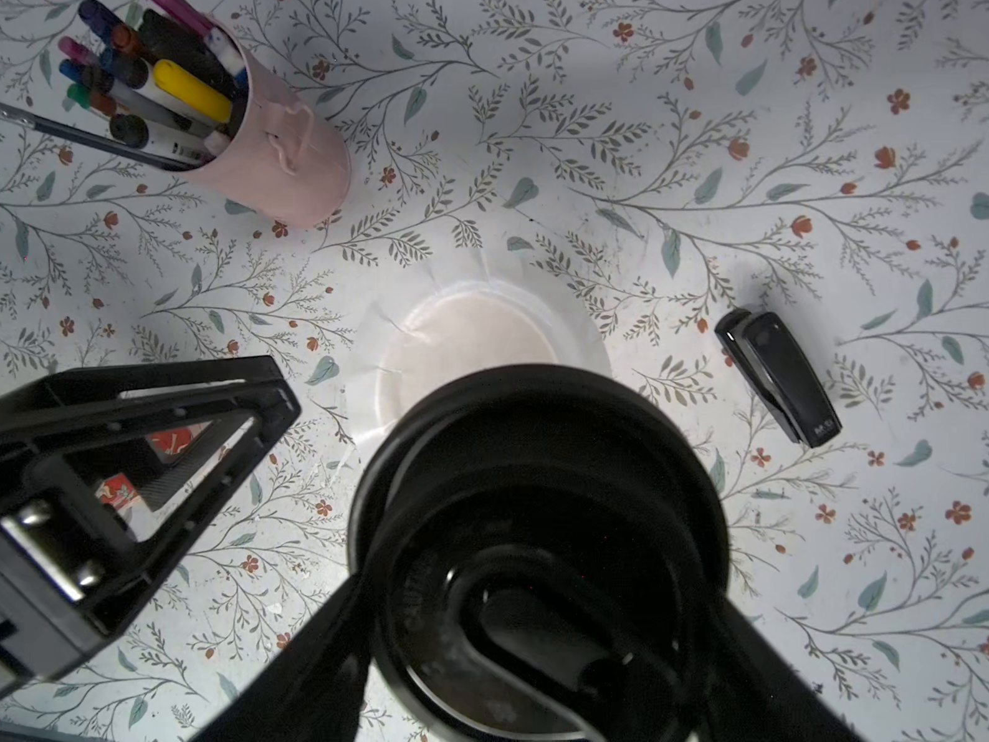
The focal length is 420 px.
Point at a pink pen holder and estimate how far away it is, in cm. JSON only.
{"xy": [284, 169], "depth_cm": 29.5}
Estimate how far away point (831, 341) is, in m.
0.330
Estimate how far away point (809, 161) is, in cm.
33.1
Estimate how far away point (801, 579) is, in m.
0.333
